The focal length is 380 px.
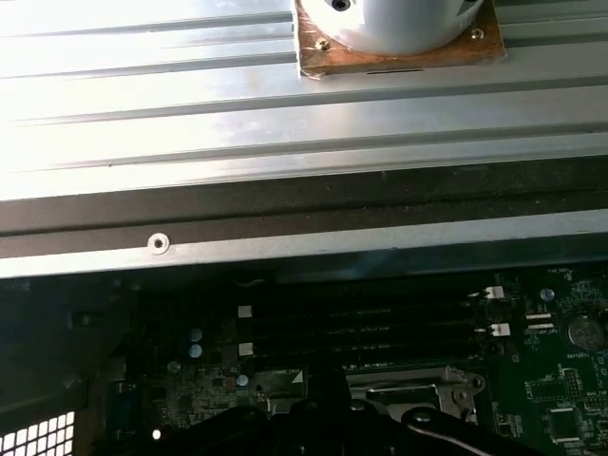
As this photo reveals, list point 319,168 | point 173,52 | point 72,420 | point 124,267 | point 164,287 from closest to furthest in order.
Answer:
point 124,267, point 72,420, point 164,287, point 319,168, point 173,52

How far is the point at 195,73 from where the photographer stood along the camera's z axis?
29.5cm

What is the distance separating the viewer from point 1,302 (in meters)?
0.11

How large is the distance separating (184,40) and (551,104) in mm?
291

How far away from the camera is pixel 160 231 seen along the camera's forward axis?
8.7 centimetres

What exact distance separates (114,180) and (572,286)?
1.040 ft

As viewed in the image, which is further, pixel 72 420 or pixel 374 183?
pixel 72 420

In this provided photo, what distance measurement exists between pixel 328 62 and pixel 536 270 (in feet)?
0.67

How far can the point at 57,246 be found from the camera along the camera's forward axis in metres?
0.09

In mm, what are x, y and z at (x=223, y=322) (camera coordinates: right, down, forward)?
(-49, 55, 227)

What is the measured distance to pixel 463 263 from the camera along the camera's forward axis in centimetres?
21.5

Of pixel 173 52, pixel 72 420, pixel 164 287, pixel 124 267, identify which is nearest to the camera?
pixel 124 267

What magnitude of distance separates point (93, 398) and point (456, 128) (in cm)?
28.9

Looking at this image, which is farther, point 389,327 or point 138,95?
point 138,95

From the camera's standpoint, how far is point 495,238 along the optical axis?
3.36 inches

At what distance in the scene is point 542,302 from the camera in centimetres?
22.7

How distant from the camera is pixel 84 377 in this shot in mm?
161

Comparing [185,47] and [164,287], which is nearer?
[164,287]

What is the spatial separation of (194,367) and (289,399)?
0.06 metres

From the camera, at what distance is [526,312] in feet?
0.74

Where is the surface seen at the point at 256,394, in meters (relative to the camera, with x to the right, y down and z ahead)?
(-0.028, 0.094, 0.216)

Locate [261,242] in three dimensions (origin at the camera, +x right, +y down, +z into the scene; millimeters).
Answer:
(-10, 2, 86)

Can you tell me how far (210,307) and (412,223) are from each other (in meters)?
0.17
